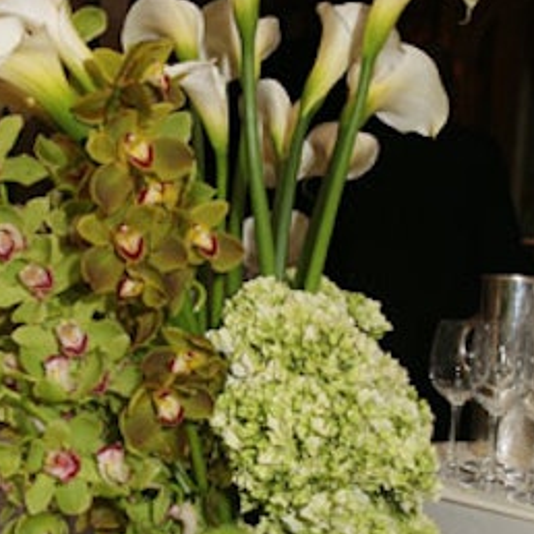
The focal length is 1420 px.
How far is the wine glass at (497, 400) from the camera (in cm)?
160.2
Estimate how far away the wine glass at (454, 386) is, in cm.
165.4
